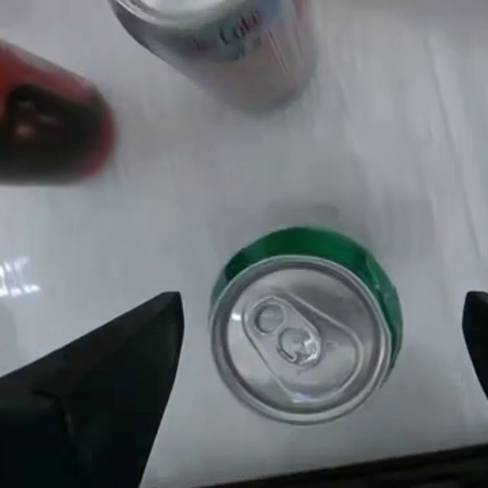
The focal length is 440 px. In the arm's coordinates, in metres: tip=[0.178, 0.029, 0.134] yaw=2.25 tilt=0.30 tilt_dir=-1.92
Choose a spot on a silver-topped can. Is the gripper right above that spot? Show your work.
Silver-topped can: at (307, 311)
Spot straight below the gripper: (337, 290)
Offset right in the image ~ -0.010 m
Offset up in the image ~ -0.007 m
Image right, in the arm's axes = (cos(yaw), sin(yaw)) = (cos(2.25), sin(2.25)) = (-0.628, 0.778)
Image up, in the arm's axes = (-sin(yaw), cos(yaw)) = (-0.778, -0.628)
Move = offset right * image right + offset up * image up = -0.010 * (-0.628, 0.778) + (-0.007) * (-0.778, -0.628) = (0.012, -0.003) m
New position = tip + move = (0.178, 0.029) + (0.012, -0.003) = (0.190, 0.026) m
Distance to move = sqrt(0.012**2 + (-0.003)**2) = 0.012 m
Lined up (within 0.02 m)? 0.012 < 0.02, so yes
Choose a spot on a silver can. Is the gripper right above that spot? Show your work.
Silver can: at (237, 42)
Spot straight below the gripper: (337, 290)
Offset right in the image ~ -0.031 m
Offset up in the image ~ 0.078 m
Image right, in the arm's axes = (cos(yaw), sin(yaw)) = (cos(2.25), sin(2.25)) = (-0.628, 0.778)
Image up, in the arm's axes = (-sin(yaw), cos(yaw)) = (-0.778, -0.628)
Move = offset right * image right + offset up * image up = -0.031 * (-0.628, 0.778) + 0.078 * (-0.778, -0.628) = (-0.041, -0.073) m
New position = tip + move = (0.178, 0.029) + (-0.041, -0.073) = (0.137, -0.044) m
Distance to move = sqrt((-0.041)**2 + (-0.073)**2) = 0.084 m
Lined up (within 0.02 m)? 0.084 >= 0.02, so no
